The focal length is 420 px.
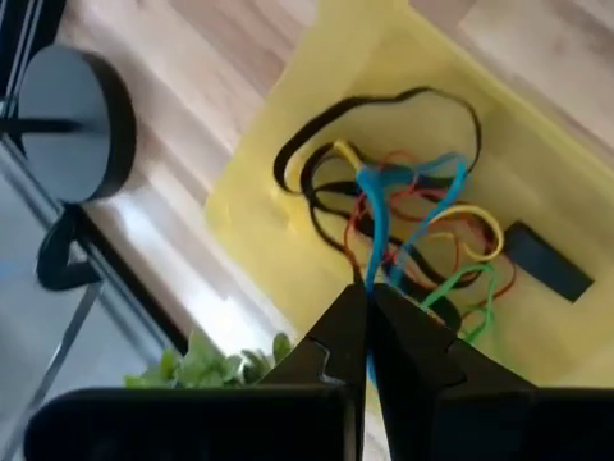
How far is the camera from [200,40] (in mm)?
352

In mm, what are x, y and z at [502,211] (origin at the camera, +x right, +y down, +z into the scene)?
(121, -12, 249)

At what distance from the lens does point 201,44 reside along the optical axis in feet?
1.15

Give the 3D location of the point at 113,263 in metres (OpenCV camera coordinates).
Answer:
(-0.203, 0.035, 0.451)

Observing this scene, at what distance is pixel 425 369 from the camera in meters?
0.06

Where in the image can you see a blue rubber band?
(377, 220)

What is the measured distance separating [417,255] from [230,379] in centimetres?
14.4

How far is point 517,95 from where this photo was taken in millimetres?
234

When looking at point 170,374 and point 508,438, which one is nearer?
point 508,438

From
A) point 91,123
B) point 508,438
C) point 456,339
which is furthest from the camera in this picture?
point 91,123

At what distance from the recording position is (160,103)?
389 millimetres

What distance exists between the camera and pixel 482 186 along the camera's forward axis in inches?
9.94

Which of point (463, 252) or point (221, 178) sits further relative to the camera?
point (221, 178)

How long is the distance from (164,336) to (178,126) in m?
0.20

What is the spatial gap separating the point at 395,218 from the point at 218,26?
21.3 cm

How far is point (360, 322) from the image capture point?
8.1cm

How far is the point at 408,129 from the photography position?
271 mm

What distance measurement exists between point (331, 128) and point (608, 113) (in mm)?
168
